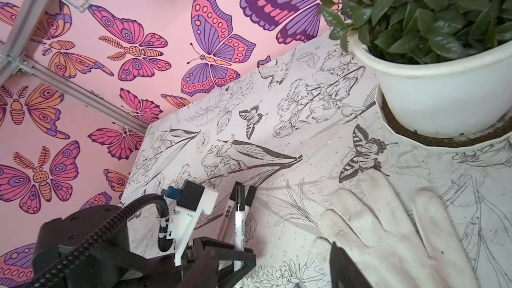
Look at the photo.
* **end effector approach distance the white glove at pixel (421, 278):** 7.7 cm
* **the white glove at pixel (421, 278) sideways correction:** 14.9 cm to the right
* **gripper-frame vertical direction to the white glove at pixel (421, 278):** down
